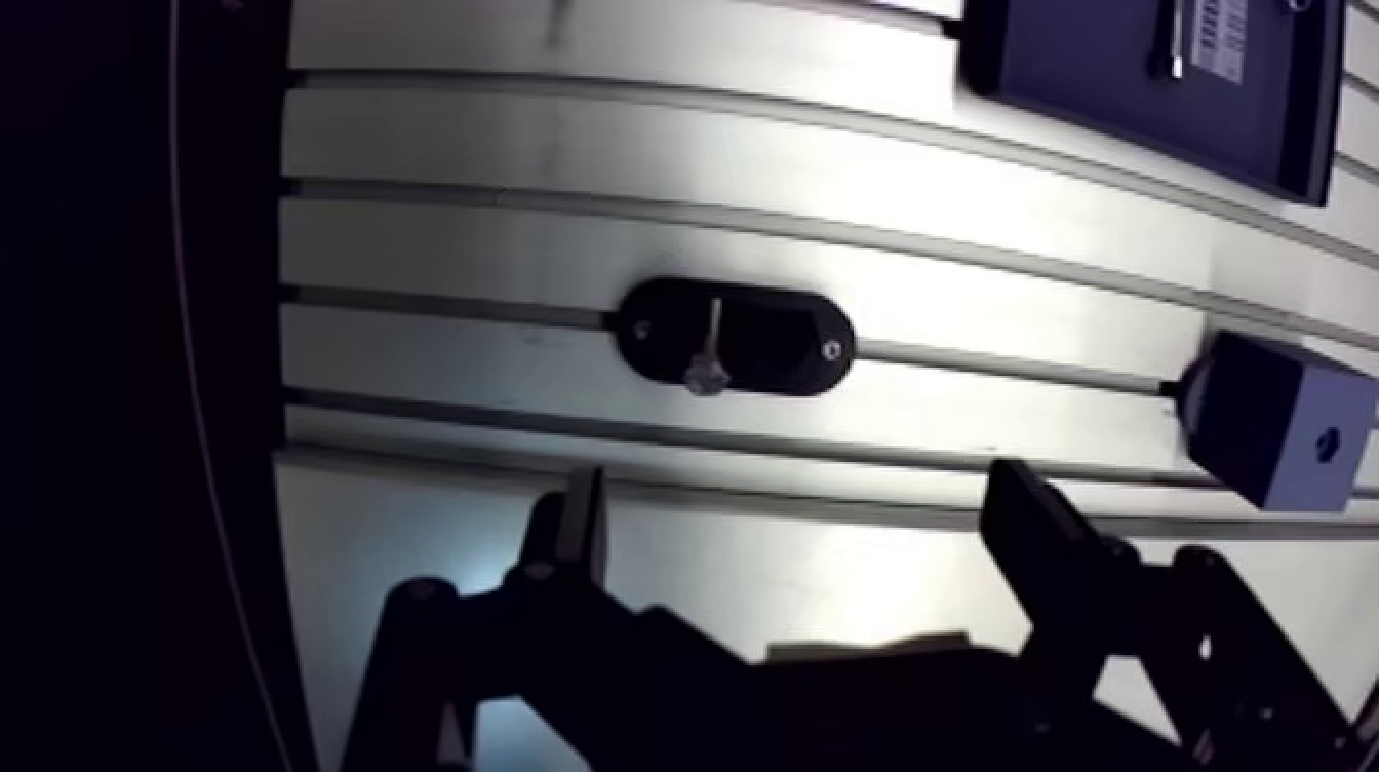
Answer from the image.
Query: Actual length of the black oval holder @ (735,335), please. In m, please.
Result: 0.112 metres
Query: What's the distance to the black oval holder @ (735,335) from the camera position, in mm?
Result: 332 millimetres
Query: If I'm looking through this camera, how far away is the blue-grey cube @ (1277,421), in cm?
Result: 29.1 centimetres
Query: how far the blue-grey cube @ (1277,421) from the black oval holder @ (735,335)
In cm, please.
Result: 26.9 centimetres
